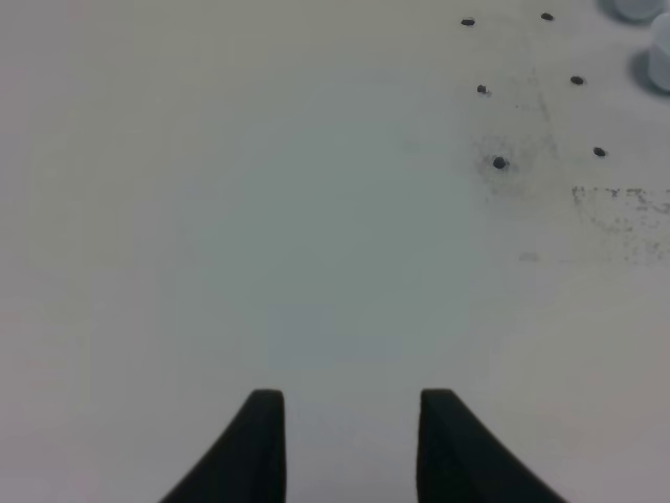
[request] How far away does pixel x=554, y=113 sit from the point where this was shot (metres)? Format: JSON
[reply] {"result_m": 0.468}
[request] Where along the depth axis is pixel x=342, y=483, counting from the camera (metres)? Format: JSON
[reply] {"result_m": 0.312}
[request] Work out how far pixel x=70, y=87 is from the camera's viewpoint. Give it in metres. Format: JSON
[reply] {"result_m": 0.468}
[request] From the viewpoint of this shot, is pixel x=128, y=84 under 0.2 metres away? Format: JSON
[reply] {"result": false}
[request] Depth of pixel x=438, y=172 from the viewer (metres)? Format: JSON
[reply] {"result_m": 0.432}
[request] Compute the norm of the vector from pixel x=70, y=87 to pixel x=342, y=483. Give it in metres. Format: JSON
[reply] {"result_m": 0.344}
